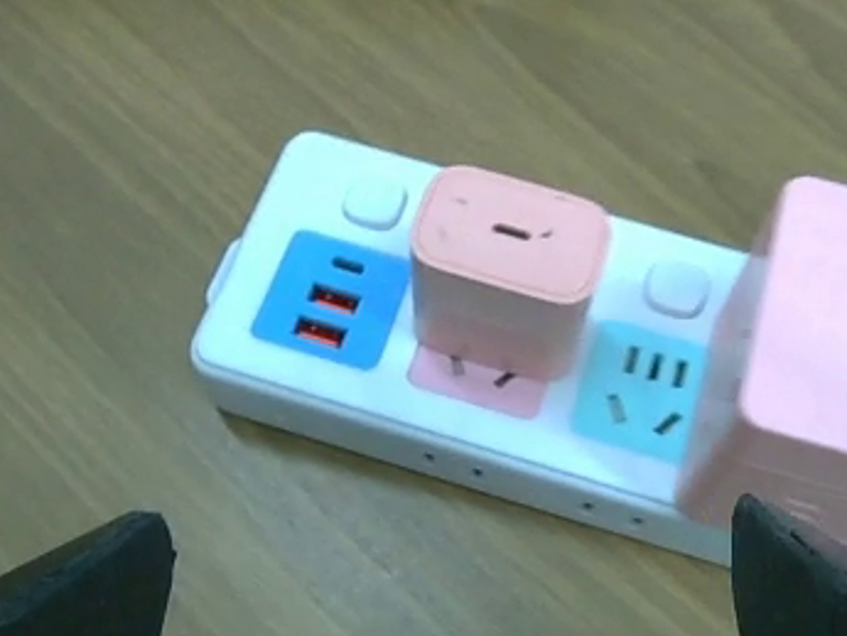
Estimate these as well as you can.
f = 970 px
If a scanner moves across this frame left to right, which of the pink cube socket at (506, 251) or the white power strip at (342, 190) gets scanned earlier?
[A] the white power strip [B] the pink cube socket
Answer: A
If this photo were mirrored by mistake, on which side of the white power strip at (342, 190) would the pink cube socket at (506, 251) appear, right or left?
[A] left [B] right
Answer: A
